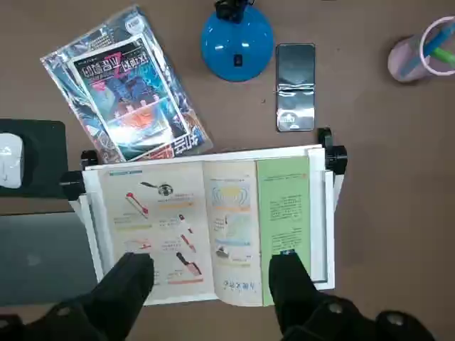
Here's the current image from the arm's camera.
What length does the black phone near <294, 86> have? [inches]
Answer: 6.6 inches.
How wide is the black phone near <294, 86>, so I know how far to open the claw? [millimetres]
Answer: 77 millimetres.
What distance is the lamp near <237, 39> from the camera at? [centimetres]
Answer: 52.2 centimetres.
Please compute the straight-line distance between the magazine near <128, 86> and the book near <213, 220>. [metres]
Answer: 0.301 metres.
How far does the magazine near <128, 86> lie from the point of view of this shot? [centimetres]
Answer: 51.7 centimetres.
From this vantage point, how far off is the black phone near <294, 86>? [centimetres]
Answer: 53.9 centimetres.
